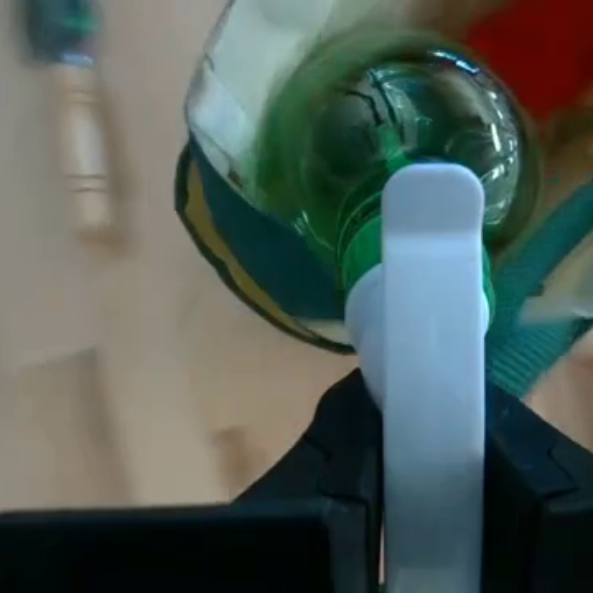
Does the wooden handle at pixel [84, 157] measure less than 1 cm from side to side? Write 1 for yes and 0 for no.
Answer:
0
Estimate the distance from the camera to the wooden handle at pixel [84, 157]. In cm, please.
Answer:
26.8
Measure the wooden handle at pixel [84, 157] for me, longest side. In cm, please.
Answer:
8.9
